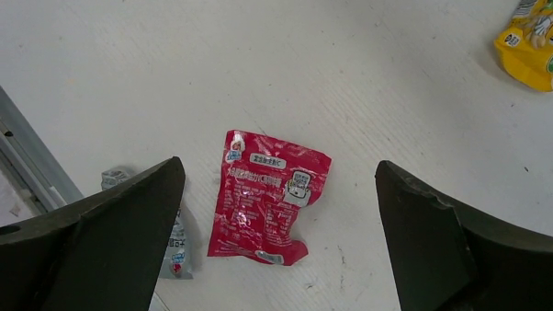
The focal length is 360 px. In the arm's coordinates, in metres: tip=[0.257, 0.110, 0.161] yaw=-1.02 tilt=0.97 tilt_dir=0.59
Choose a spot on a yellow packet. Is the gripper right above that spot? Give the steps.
Yellow packet: pixel (536, 40)
Where the gripper would land: (295, 163)
Offset right in the image: about 0.174 m
Offset up in the image: about 0.090 m
Image right, in the arm's axes = (cos(yaw), sin(yaw)) = (cos(-1.02), sin(-1.02)) = (0.523, -0.852)
Image up, in the arm's axes = (-sin(yaw), cos(yaw)) = (0.852, 0.523)
Move = offset right * image right + offset up * image up = 0.174 * (0.523, -0.852) + 0.090 * (0.852, 0.523) = (0.168, -0.101) m
Goal = tip + move = (0.257, 0.110) + (0.168, -0.101) = (0.425, 0.009) m
Length of the move = sqrt(0.168^2 + (-0.101)^2) = 0.196 m
Lined up (within 0.02 m)? 0.196 >= 0.02, so no
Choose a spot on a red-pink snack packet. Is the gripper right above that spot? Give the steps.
Red-pink snack packet: pixel (274, 178)
Where the gripper would land: (295, 163)
Offset right in the image: about -0.018 m
Offset up in the image: about -0.011 m
Image right, in the arm's axes = (cos(yaw), sin(yaw)) = (cos(-1.02), sin(-1.02)) = (0.523, -0.852)
Image up, in the arm's axes = (-sin(yaw), cos(yaw)) = (0.852, 0.523)
Move = offset right * image right + offset up * image up = -0.018 * (0.523, -0.852) + (-0.011) * (0.852, 0.523) = (-0.019, 0.010) m
Goal = tip + move = (0.257, 0.110) + (-0.019, 0.010) = (0.238, 0.120) m
Length of the move = sqrt((-0.019)^2 + 0.010^2) = 0.021 m
Lined up (within 0.02 m)? 0.021 >= 0.02, so no
